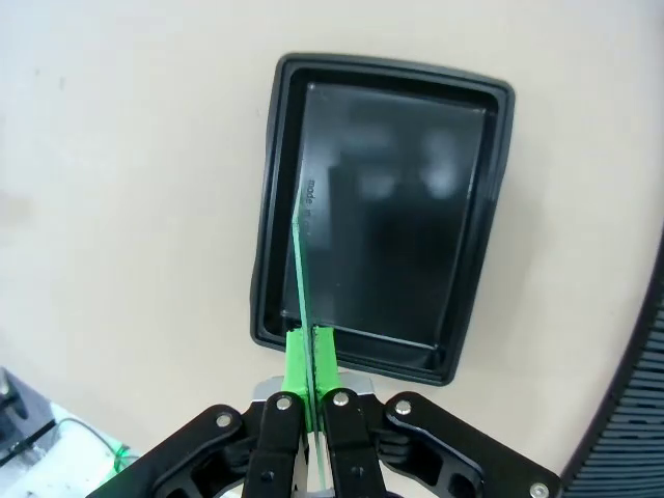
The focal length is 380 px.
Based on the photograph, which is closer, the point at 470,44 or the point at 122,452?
the point at 470,44

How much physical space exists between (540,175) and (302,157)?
6.11 inches

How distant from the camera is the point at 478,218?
20.5cm

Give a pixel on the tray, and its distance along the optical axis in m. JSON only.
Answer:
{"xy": [272, 208], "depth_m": 0.226}

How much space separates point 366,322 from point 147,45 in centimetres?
27.9

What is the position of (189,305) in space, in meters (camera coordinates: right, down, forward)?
(-0.118, 0.039, 0.290)

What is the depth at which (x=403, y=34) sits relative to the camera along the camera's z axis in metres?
0.21

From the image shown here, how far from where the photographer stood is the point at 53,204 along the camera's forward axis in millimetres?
305

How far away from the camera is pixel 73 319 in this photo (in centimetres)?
33.3

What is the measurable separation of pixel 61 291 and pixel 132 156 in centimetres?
18.2

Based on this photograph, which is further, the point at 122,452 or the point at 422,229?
the point at 122,452

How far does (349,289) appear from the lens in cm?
25.5

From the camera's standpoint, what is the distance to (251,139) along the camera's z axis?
0.25 m

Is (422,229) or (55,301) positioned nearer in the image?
(422,229)

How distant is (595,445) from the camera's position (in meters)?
0.22

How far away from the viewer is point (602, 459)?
8.80 inches

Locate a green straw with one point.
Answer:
(301, 274)

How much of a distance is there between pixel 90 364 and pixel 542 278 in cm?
43.7

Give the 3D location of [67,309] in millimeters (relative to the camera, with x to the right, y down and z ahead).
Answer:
(-286, 56, 331)
